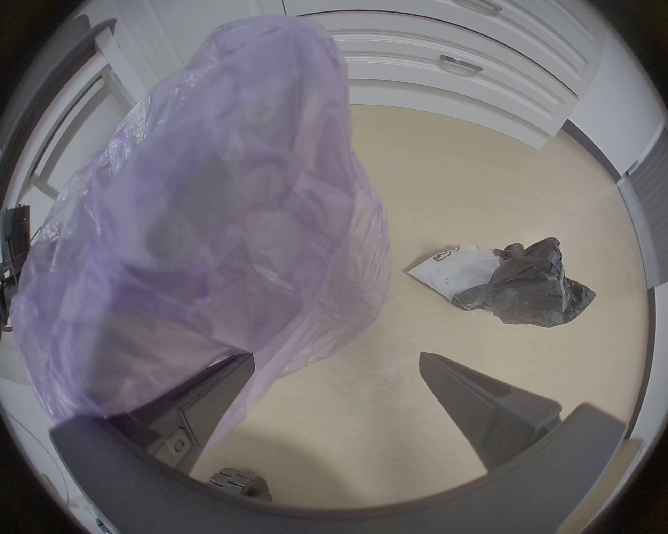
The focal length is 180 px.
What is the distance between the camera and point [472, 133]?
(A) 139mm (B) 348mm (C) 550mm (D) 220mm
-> (B)
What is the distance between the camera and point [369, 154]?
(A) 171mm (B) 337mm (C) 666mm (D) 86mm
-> (B)
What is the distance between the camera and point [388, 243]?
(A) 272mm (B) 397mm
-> (A)
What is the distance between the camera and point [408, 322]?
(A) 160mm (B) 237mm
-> (B)
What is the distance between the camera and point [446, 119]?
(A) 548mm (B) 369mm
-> (B)
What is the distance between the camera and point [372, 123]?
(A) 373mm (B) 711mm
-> (A)
